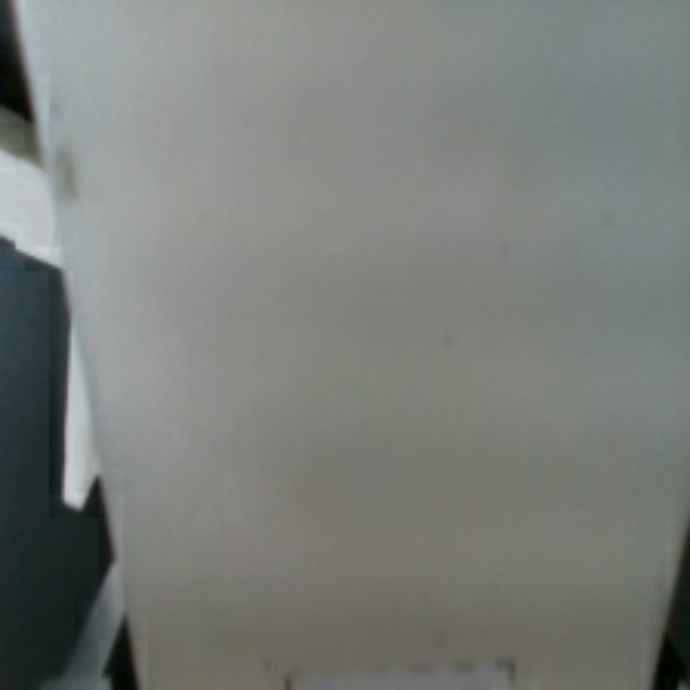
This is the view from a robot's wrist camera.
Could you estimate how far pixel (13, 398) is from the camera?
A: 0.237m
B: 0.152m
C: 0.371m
A
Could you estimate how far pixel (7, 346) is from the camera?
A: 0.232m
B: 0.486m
A
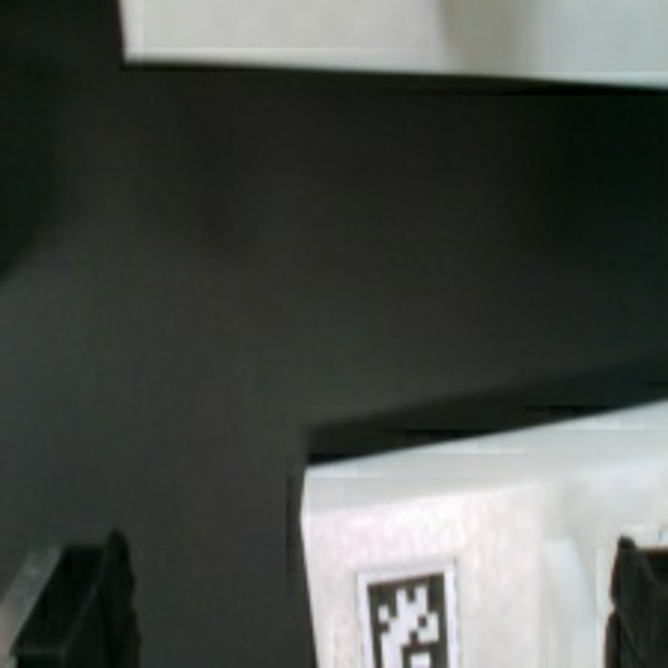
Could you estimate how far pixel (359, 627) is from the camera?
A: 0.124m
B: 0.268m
A
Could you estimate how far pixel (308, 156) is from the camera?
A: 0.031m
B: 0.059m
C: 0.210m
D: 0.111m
D
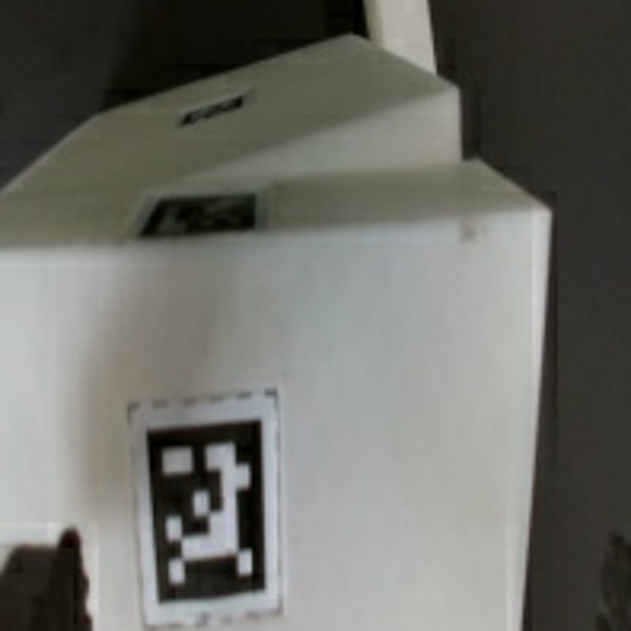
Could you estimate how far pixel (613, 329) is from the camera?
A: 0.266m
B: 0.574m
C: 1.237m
A
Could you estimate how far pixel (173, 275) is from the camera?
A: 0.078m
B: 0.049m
A
